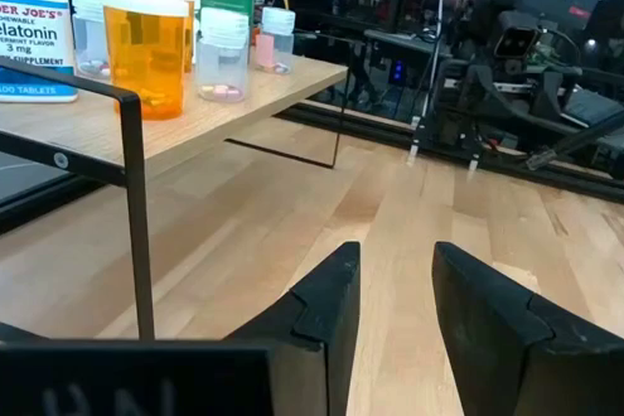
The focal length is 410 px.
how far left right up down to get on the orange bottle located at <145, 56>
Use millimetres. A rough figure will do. 142 millimetres to the left and 50 millimetres up in the gripper's own frame.
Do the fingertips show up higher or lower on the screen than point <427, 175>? In the camera image, the fingertips appear lower than point <427, 175>.
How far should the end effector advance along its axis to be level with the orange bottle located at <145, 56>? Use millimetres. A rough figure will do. Still 166 millimetres.
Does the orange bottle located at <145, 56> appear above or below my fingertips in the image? The orange bottle located at <145, 56> appears above the fingertips in the image.
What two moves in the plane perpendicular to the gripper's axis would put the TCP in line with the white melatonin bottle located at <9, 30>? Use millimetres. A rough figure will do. The in-plane displacement from the gripper axis to the white melatonin bottle located at <9, 30> amounts to 211 millimetres to the left and 64 millimetres up.
